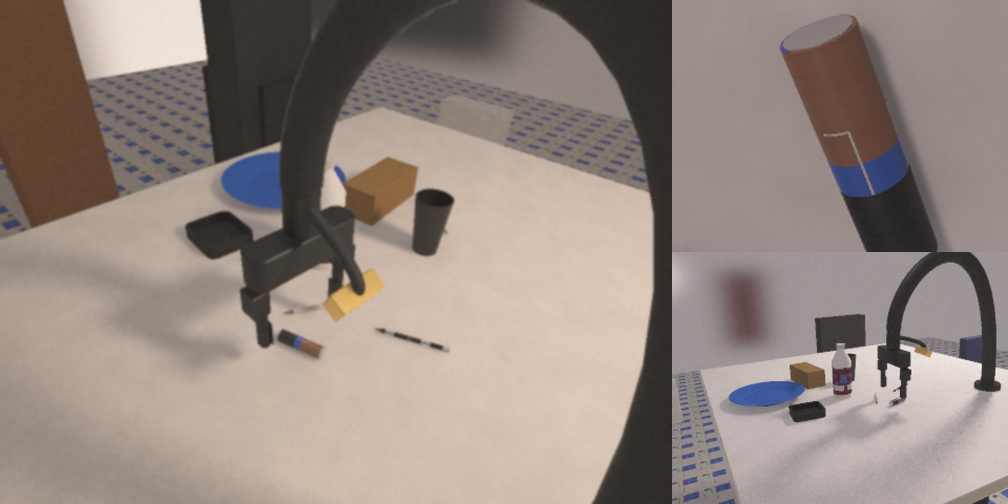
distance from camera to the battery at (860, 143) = 15.5 cm.
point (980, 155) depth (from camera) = 17.5 cm.
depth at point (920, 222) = 16.9 cm.
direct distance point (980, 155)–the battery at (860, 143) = 3.7 cm.
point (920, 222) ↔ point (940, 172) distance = 1.6 cm.
